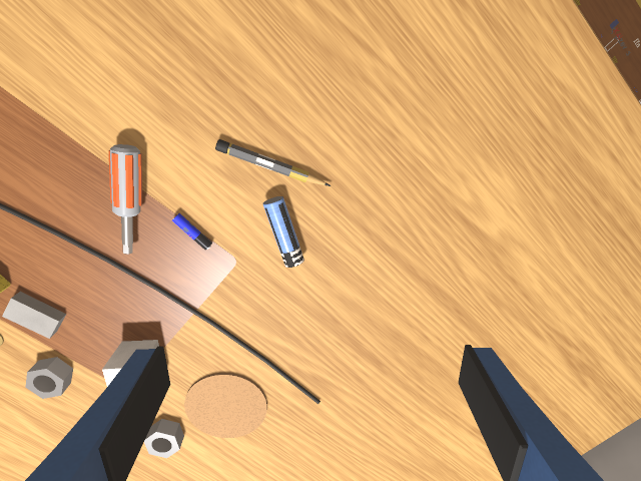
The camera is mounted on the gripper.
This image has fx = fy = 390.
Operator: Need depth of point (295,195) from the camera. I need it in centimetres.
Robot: 39 centimetres
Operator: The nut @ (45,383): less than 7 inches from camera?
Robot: no
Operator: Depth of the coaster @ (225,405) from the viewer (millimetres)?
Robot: 482 millimetres
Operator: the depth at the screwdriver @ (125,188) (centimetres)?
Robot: 36 centimetres
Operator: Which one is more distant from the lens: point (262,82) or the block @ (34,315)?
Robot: the block @ (34,315)
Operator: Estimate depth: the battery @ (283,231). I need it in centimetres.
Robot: 38 centimetres
